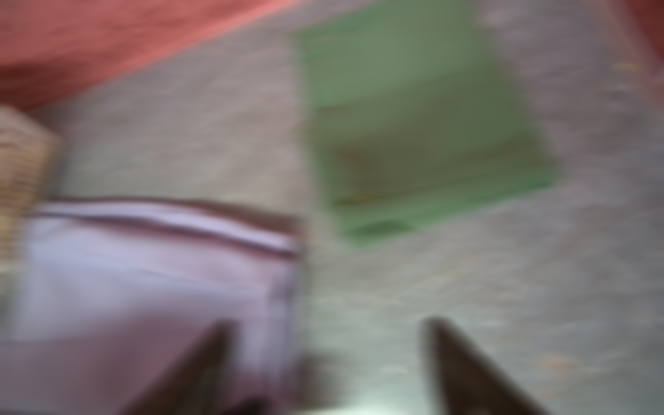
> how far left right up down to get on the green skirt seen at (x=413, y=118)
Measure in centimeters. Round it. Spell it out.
Eight centimetres to the right; six centimetres up
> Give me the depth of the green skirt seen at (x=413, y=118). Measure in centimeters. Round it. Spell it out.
Twenty-three centimetres
